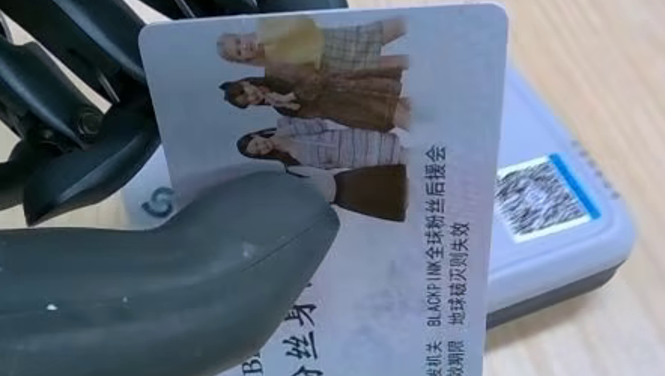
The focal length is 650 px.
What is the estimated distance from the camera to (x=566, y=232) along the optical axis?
167 millimetres

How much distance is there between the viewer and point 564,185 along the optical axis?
0.174 m

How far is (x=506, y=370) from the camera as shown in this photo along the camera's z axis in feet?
0.576

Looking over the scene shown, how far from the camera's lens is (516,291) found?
0.527 feet
